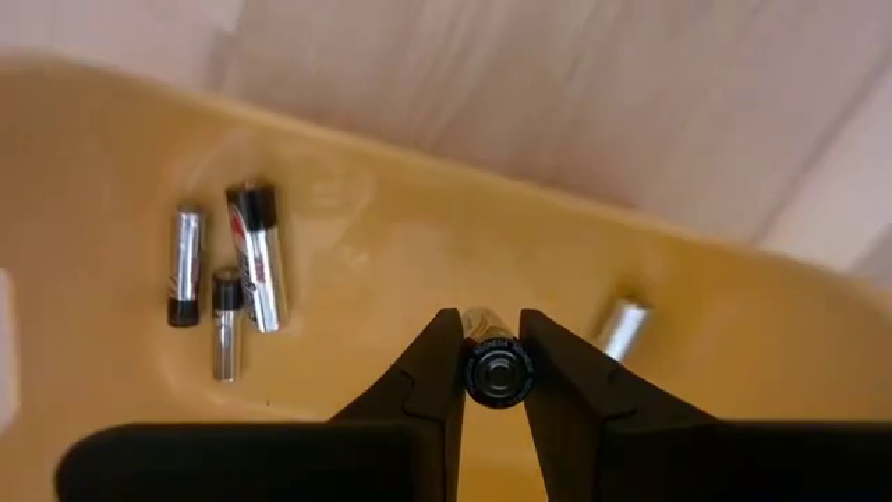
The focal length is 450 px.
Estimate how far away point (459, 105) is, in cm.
14.7
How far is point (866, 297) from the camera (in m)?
0.186
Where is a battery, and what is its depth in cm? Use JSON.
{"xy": [252, 215], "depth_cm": 14.8}
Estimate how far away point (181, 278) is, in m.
0.157
